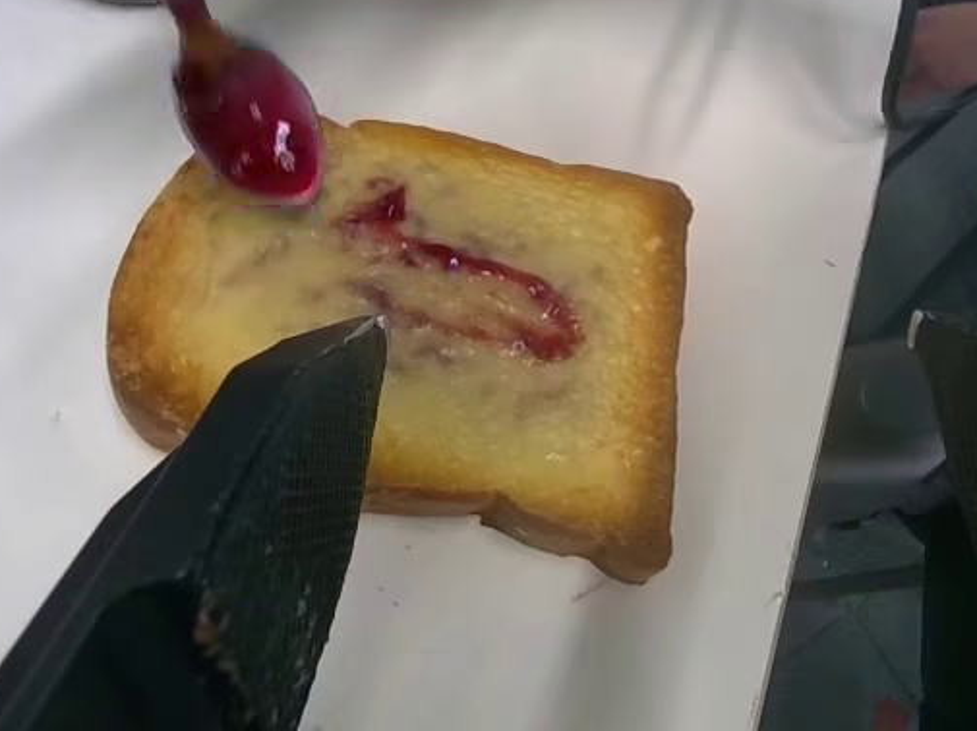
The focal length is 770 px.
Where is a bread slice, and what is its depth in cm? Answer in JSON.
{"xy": [523, 275], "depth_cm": 20.2}
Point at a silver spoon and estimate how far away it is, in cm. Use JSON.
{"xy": [248, 116], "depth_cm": 19.0}
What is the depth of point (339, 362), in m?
0.08
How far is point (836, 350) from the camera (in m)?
0.23
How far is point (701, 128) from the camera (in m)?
0.28
